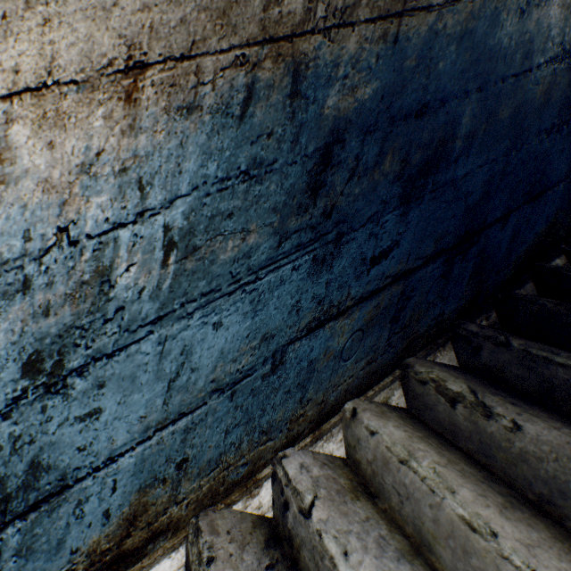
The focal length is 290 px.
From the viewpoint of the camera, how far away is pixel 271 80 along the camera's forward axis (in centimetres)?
73

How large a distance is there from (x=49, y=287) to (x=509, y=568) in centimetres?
113

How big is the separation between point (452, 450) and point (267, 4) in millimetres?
1344

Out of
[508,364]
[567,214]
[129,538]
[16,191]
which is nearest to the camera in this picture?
[16,191]

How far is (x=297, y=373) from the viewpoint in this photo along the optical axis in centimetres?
96

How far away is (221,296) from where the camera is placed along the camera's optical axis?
2.59 ft

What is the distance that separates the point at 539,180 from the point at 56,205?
73.0 inches

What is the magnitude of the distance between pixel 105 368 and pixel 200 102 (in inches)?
26.8

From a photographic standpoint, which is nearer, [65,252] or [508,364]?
[65,252]

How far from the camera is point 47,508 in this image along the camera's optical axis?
71 cm

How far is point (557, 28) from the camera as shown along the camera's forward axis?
1.17 metres

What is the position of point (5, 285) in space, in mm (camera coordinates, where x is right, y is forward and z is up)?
(-575, 586, -1)

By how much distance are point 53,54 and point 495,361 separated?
1.55 meters

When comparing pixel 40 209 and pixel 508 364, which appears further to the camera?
pixel 508 364

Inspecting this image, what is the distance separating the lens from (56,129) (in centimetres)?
57

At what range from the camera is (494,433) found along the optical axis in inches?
33.4

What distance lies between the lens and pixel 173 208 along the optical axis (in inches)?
27.2

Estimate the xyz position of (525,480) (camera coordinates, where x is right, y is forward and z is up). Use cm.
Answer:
(65, 77, -53)

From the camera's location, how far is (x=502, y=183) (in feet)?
4.02

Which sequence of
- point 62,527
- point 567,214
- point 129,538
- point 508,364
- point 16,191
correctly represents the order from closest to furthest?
1. point 16,191
2. point 62,527
3. point 129,538
4. point 508,364
5. point 567,214

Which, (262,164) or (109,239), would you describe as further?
(262,164)

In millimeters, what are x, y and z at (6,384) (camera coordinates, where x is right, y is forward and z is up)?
(-607, 622, -217)

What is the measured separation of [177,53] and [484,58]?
1.08m
